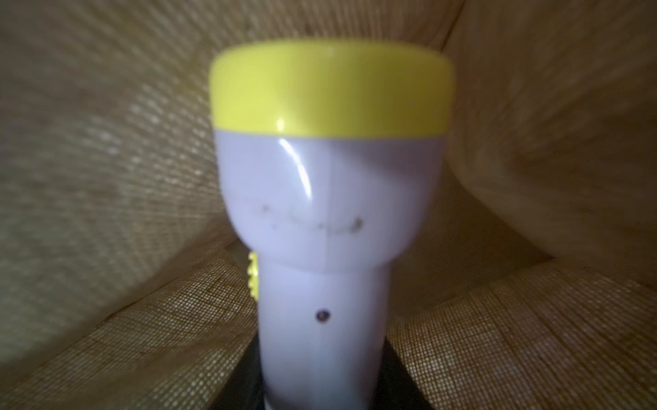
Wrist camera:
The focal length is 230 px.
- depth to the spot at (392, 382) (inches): 2.6
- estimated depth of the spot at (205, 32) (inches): 1.8
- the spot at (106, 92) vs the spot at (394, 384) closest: spot at (106, 92)
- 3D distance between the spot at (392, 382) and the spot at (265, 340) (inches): 1.5
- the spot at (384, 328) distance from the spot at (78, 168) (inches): 3.2
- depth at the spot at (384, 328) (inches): 2.6
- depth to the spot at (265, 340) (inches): 2.5
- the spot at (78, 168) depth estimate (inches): 1.9
